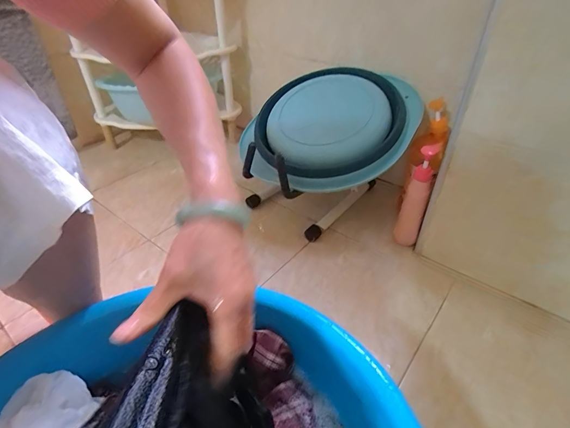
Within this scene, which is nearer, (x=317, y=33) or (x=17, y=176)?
(x=17, y=176)

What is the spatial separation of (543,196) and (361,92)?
41.0cm

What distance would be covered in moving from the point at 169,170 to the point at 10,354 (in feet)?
2.280

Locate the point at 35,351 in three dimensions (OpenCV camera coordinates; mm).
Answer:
(-295, 163, 398)

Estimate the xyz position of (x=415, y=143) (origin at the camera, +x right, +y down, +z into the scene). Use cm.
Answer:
(31.7, -17.0, 81.6)

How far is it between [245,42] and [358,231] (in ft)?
2.214

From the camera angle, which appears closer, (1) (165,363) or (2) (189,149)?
(1) (165,363)

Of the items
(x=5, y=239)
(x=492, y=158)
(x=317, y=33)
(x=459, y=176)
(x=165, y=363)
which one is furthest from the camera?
(x=317, y=33)

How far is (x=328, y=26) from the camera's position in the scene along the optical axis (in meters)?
0.857

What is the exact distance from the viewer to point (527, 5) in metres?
0.384

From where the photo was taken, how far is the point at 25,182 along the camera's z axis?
0.733 feet

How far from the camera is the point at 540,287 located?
2.136ft

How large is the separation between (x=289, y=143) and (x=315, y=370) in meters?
0.470

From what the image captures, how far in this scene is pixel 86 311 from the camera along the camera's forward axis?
0.426m

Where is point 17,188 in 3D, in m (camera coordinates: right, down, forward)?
(-0.180, -0.017, 0.227)

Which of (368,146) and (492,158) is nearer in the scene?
(492,158)

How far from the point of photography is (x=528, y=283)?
0.662 meters

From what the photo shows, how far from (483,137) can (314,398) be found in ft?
1.564

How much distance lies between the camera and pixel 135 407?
18.8 centimetres

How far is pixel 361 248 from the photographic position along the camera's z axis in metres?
0.750

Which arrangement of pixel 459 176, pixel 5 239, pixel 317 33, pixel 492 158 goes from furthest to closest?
pixel 317 33, pixel 459 176, pixel 492 158, pixel 5 239

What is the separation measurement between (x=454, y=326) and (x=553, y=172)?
298 mm

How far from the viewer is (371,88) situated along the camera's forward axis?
0.767m
